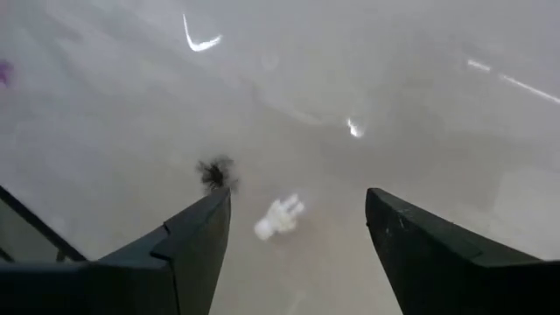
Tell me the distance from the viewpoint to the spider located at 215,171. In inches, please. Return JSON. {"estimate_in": 7.6}
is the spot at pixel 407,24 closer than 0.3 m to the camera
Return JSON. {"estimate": true}
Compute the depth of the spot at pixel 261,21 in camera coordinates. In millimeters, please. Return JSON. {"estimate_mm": 165}
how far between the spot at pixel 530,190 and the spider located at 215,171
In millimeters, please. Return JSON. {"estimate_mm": 172}
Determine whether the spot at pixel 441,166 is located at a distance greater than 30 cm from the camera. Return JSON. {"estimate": false}
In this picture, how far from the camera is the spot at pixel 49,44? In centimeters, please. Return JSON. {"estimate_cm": 23.3}
